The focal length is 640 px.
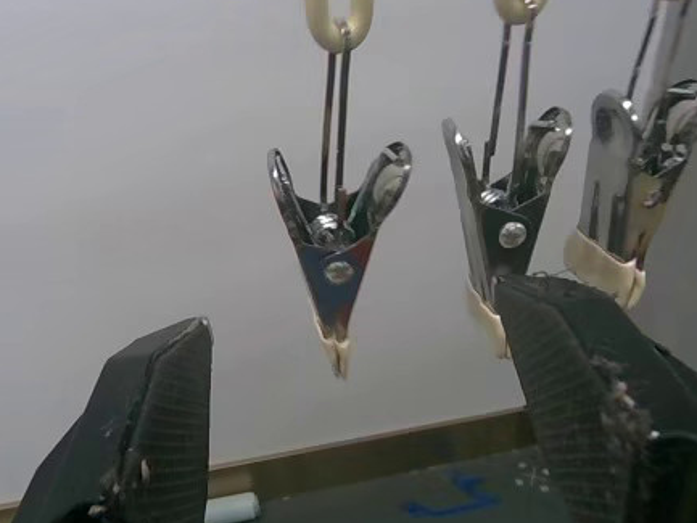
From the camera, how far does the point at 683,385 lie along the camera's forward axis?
6.9 centimetres

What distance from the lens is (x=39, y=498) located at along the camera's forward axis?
6.3 centimetres

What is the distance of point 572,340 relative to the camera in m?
0.077

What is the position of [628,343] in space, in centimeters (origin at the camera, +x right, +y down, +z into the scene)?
(3.2, 0.9, 7.5)

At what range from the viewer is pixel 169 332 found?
0.092 metres

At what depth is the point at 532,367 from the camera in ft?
0.301

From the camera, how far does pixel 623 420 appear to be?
0.067 m

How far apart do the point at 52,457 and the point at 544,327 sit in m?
0.063

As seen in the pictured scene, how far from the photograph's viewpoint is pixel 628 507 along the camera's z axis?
6.8cm

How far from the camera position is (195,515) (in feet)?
0.262

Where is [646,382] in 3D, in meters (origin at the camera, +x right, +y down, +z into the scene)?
(0.032, 0.013, 0.069)

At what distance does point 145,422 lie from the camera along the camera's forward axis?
72mm

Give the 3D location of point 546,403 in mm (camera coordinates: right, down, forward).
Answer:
(26, 19, 85)
